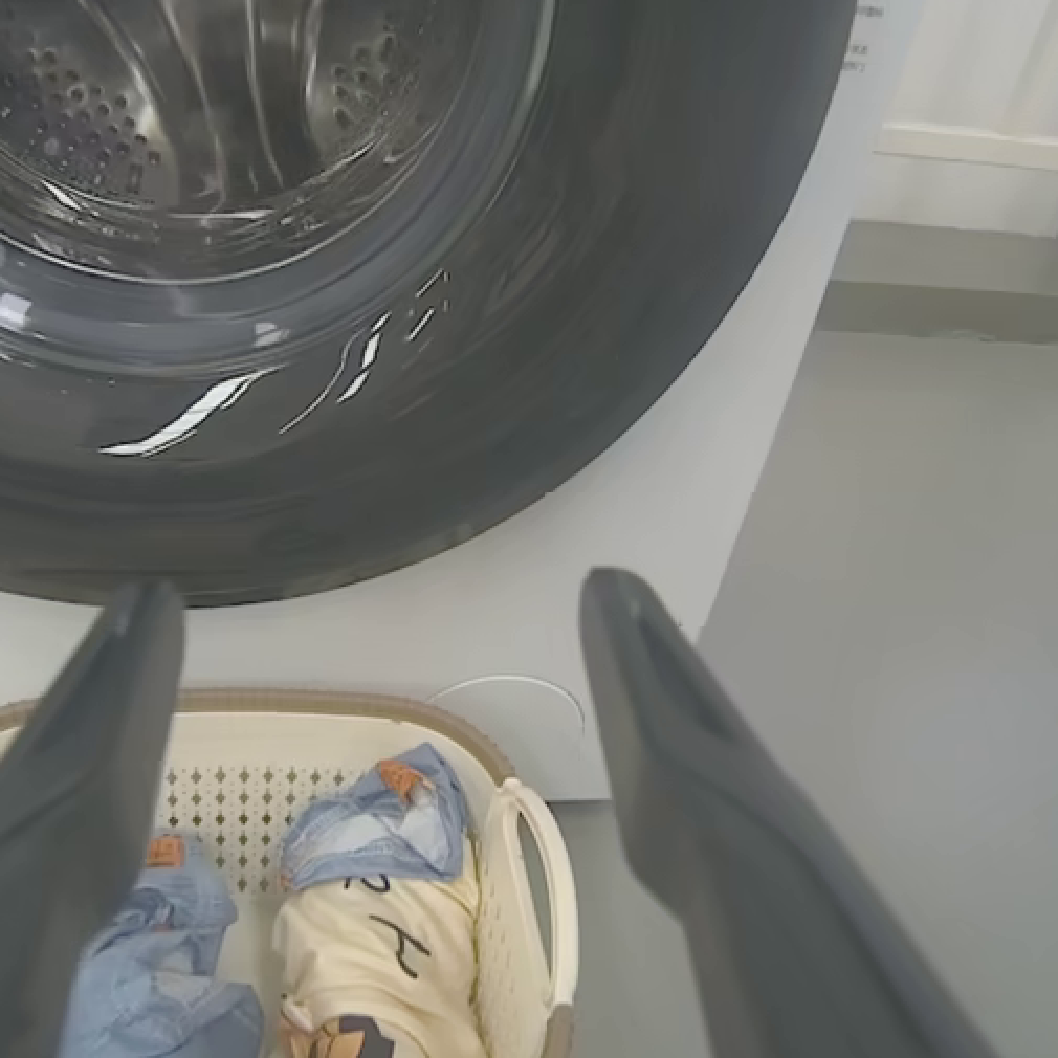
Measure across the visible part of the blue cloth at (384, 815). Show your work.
Physical size ≈ 8.8 cm
Edge pixels: (295, 820), (465, 811)
Apparent size = √((465 - 295)² + (820 - 811)²) = 170 px
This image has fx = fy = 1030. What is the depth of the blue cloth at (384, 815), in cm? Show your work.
Distance from the camera = focal length · physical size / apparent size = 1030 · 8.8 / 170 = 53.3 cm
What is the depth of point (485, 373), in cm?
40.4
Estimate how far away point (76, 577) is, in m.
0.432
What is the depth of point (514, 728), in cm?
57.9
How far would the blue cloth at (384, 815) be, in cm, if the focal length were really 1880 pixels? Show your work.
Distance from the camera = focal length · physical size / apparent size = 1880 · 8.8 / 170 = 97.3 cm
